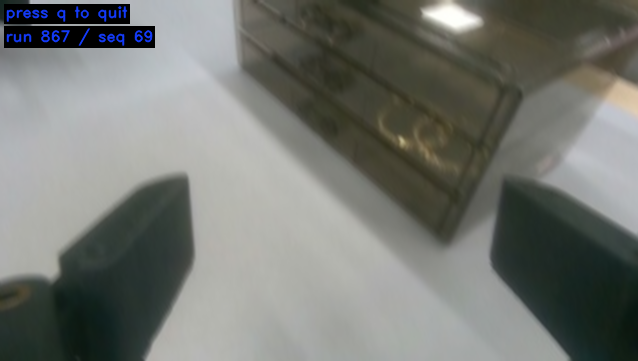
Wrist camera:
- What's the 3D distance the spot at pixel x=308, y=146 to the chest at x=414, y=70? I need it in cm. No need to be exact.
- 11 centimetres
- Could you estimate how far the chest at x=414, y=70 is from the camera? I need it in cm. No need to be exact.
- 19 centimetres
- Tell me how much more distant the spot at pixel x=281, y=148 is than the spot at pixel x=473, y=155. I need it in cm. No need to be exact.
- 9 centimetres
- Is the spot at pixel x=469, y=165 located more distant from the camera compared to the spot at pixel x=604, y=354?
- Yes
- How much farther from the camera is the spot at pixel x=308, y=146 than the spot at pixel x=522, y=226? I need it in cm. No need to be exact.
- 19 centimetres
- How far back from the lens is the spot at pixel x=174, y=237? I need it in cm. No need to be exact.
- 8 centimetres
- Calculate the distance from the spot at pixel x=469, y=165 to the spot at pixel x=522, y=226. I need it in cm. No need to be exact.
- 11 centimetres
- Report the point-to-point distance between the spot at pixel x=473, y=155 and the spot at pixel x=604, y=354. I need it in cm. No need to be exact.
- 13 centimetres
